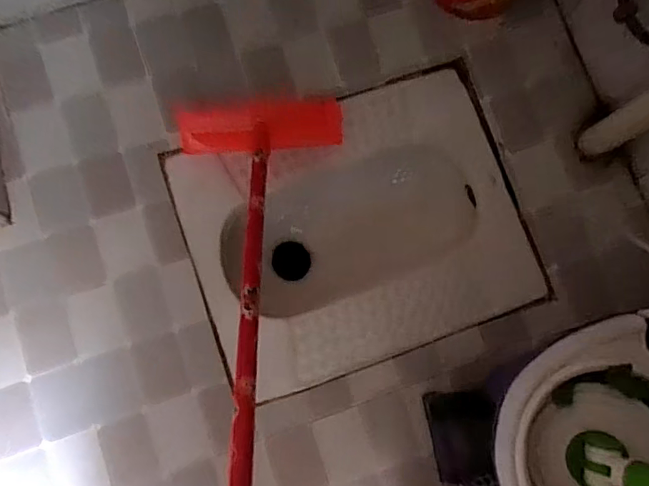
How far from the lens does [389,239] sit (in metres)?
0.87

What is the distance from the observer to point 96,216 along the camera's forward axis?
0.77 meters

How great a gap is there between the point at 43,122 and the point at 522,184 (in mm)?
774

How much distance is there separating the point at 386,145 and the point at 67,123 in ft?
1.67

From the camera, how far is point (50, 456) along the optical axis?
0.72m

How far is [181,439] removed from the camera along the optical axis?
2.399 ft

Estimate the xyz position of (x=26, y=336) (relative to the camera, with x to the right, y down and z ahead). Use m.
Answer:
(-0.443, 0.138, 0.737)

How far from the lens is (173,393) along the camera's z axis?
0.74 metres

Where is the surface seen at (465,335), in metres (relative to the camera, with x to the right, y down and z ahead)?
(0.221, 0.145, 0.778)

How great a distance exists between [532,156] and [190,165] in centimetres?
56.5

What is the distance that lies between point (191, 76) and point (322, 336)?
46.6 cm

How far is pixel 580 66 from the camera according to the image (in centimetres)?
83.5

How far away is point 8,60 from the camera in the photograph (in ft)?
2.51

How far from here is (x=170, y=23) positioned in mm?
799

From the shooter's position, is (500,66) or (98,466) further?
(500,66)

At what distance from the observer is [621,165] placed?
82.8 cm

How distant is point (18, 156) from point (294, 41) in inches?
18.48

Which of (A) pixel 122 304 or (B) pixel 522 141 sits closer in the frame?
(A) pixel 122 304

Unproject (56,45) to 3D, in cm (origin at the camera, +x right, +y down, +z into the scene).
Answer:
(-42.3, -31.2, 78.5)

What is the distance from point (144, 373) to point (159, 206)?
256 mm
